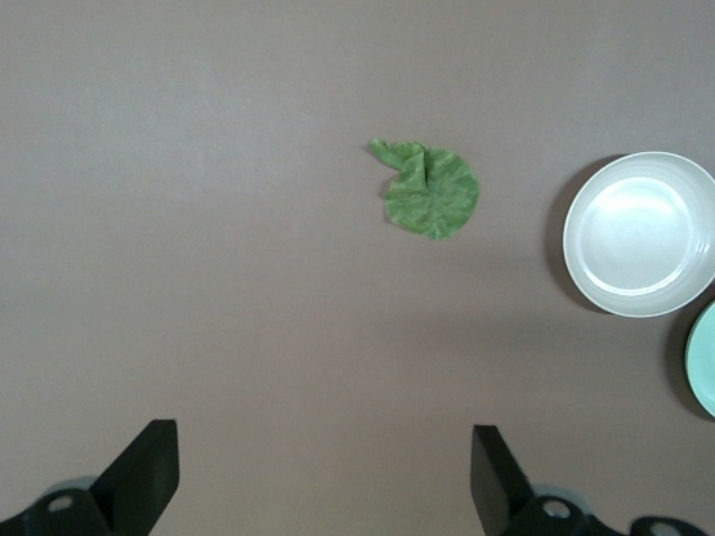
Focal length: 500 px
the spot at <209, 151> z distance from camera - 59.6 cm.
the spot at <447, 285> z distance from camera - 62.2 cm.
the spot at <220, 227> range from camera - 61.1 cm.
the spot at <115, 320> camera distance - 63.0 cm.
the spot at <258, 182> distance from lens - 60.2 cm.
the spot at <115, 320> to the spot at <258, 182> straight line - 25.4 cm.
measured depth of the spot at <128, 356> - 63.7 cm.
